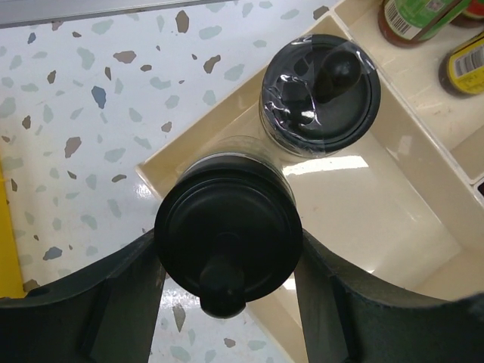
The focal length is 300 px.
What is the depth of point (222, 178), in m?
0.11
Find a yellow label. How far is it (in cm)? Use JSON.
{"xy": [466, 62], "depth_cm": 22.3}
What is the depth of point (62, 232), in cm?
27.6
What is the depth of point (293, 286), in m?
0.27
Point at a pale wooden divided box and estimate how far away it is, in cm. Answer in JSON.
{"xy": [392, 202], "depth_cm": 26.0}
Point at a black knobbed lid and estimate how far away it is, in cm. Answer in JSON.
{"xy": [229, 230], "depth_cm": 11.4}
